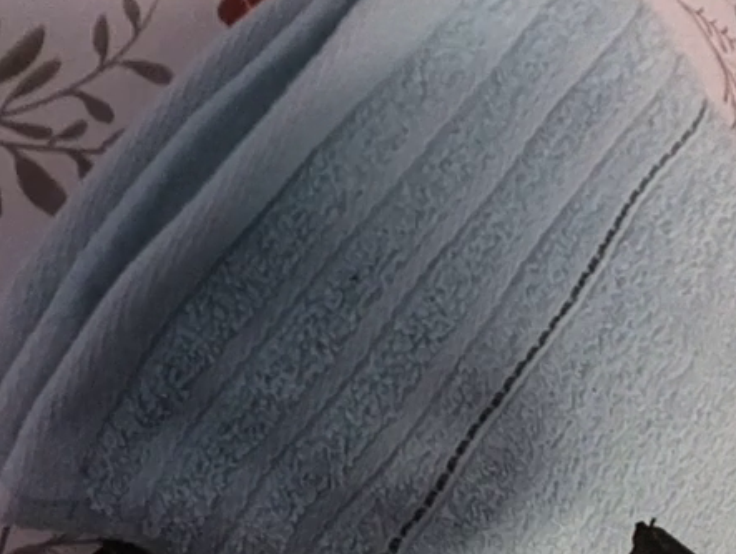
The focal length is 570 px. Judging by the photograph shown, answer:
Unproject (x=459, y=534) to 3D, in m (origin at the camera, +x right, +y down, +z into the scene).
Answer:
(0.018, 0.052, 0.105)

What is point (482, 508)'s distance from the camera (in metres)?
0.107

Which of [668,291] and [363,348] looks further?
[668,291]

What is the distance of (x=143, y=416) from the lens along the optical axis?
0.287ft

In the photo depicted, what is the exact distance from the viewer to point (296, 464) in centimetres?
9.4

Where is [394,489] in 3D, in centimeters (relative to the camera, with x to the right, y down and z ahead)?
(0.5, 3.9, 9.9)

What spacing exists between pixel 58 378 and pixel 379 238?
59mm

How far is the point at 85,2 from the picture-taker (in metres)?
0.084

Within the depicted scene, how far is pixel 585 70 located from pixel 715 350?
0.253ft

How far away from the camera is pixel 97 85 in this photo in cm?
8.6

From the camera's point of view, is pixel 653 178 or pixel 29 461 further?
pixel 653 178

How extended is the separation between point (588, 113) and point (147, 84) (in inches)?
3.42

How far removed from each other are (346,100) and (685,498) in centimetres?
13.5

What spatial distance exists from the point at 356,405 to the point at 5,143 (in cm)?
7.6

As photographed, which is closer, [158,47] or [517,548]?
[158,47]

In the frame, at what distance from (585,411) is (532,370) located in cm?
1.8

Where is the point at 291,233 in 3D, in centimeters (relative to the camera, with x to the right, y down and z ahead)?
(-1.3, -0.7, 9.3)

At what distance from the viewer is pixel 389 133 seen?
9.6cm

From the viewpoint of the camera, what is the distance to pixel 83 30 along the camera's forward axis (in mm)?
84

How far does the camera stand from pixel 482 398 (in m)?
0.105

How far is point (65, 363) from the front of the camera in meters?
0.084
